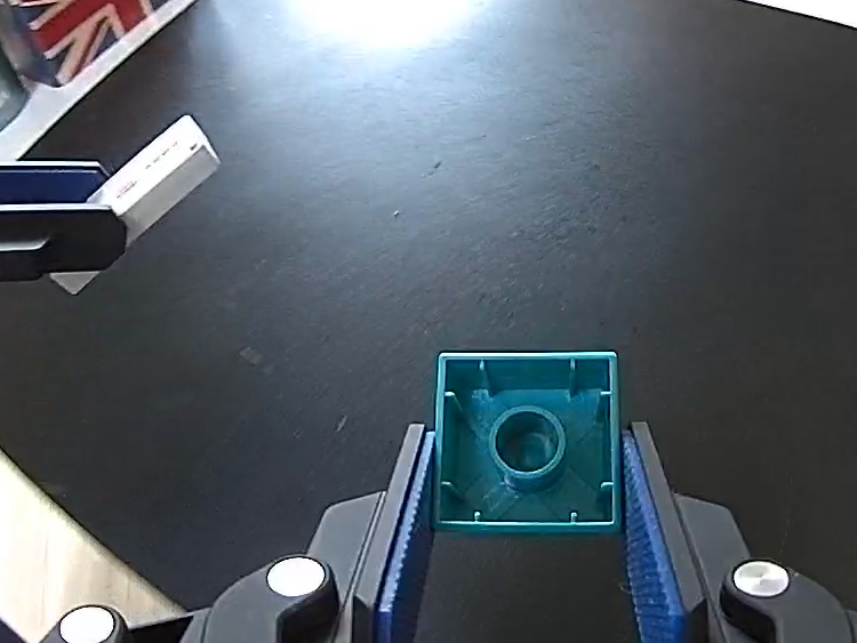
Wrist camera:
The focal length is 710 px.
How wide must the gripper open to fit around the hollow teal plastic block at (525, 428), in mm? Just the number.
31
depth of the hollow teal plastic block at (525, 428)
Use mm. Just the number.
120
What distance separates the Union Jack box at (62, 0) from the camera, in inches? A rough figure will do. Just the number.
16
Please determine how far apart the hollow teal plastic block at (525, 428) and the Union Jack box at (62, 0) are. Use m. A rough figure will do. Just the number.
0.50
